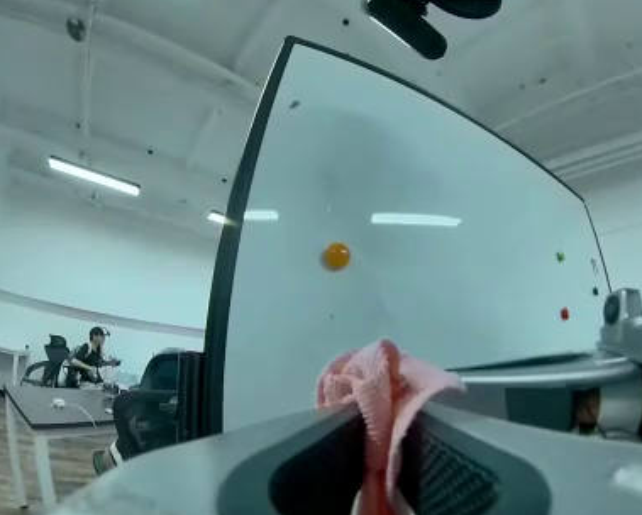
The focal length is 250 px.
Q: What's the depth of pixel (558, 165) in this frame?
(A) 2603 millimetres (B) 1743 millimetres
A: B
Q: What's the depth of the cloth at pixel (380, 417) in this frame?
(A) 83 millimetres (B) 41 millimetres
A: A
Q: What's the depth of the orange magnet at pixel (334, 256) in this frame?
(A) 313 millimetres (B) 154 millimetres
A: A
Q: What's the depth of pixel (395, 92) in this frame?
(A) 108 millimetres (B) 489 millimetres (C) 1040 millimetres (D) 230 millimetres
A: B
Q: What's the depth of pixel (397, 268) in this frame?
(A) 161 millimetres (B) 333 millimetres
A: B
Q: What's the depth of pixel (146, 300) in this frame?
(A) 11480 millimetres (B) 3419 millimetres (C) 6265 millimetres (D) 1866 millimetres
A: B
